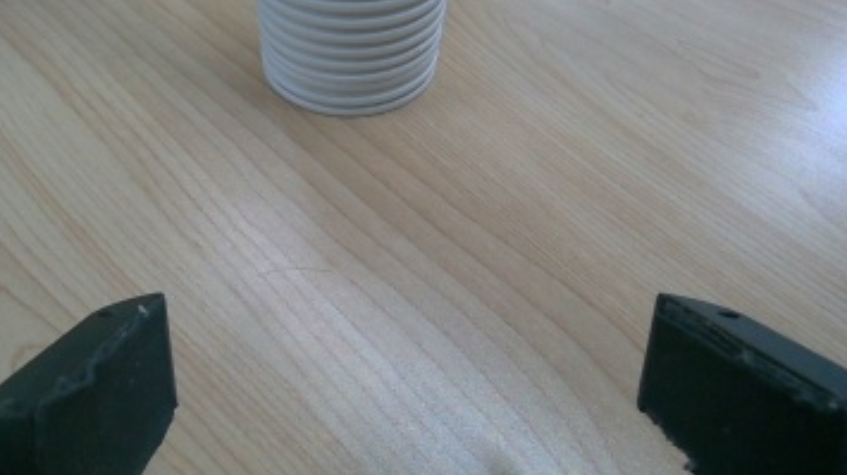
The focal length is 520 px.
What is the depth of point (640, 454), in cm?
13.7
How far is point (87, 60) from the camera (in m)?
0.217
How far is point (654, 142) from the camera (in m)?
0.198
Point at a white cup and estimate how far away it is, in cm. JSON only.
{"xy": [347, 46], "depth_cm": 17.7}
